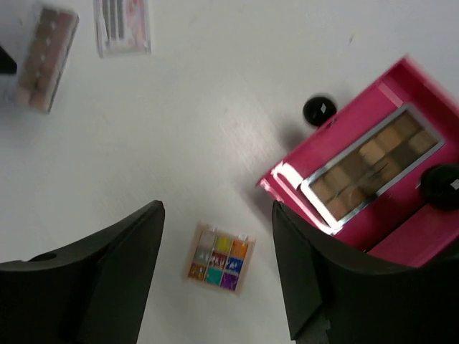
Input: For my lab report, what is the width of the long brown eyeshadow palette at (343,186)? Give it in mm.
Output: ~51 mm.
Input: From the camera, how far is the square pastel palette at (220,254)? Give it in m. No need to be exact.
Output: ~0.33 m.
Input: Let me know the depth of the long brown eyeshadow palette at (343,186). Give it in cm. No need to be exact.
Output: ~26 cm.
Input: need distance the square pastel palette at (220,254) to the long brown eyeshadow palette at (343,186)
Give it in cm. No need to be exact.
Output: ~16 cm.
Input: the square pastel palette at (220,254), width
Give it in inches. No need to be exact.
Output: ~3 in.
